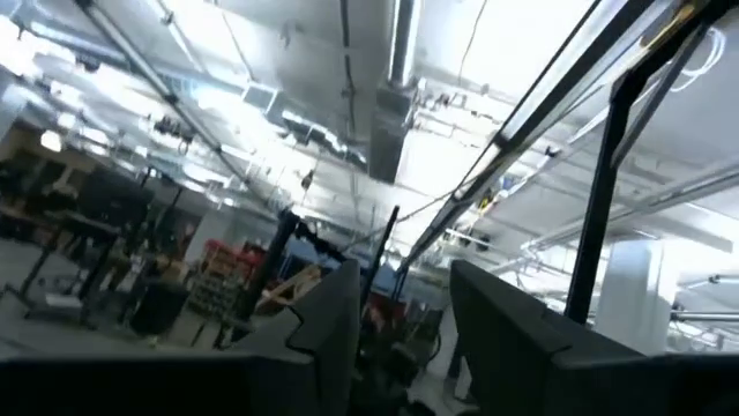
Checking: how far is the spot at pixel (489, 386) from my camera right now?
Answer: 0.3 feet.
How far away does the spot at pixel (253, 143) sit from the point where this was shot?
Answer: 14.8 feet.
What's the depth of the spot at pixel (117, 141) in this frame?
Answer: 15.0 feet.
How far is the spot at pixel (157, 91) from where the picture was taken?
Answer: 12.7 feet.
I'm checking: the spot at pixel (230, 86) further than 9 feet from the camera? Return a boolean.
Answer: True
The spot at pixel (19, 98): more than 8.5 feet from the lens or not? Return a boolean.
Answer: True
